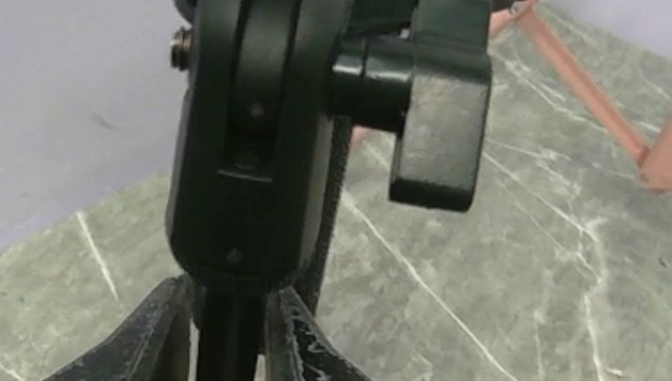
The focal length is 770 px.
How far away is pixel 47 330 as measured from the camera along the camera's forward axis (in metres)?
0.346

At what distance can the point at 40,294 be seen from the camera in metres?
0.361

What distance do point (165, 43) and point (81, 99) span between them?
5.6 centimetres

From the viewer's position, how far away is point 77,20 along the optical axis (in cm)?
35.9

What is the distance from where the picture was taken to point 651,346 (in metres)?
0.407

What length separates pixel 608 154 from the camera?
53.7 cm

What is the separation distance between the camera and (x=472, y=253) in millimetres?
437

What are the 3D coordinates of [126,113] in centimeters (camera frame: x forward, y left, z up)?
(41.2, 11.5, 4.2)

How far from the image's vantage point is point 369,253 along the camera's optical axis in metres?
0.423

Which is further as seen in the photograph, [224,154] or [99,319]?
[99,319]

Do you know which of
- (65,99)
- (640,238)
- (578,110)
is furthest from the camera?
(578,110)

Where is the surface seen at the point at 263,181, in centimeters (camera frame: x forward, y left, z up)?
(9.8, 0.9, 0.1)

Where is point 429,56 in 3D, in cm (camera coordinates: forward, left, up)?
(9.5, -1.1, 1.6)

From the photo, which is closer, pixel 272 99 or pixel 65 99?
pixel 272 99

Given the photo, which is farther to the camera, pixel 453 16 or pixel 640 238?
pixel 640 238

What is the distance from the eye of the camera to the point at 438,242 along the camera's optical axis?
1.442ft

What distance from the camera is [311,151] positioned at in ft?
0.317

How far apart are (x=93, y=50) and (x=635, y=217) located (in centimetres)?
33.3

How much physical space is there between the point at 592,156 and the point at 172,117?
0.281 meters

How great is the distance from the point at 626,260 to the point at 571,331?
75 millimetres

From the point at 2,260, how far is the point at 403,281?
0.207 meters

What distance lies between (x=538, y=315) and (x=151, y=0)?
256 mm

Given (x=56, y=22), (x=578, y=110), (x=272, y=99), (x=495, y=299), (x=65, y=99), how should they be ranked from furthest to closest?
(x=578, y=110)
(x=495, y=299)
(x=65, y=99)
(x=56, y=22)
(x=272, y=99)
